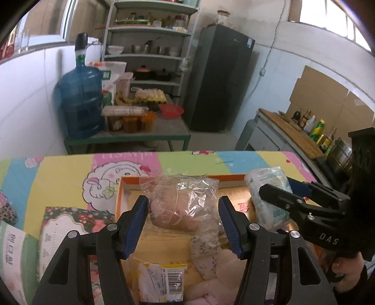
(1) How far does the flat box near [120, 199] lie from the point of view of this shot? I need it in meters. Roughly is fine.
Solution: Close to 0.16 m.
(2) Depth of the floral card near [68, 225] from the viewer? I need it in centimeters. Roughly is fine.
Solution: The floral card near [68, 225] sits about 9 cm away.
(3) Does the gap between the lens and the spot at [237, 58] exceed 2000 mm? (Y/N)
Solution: N.
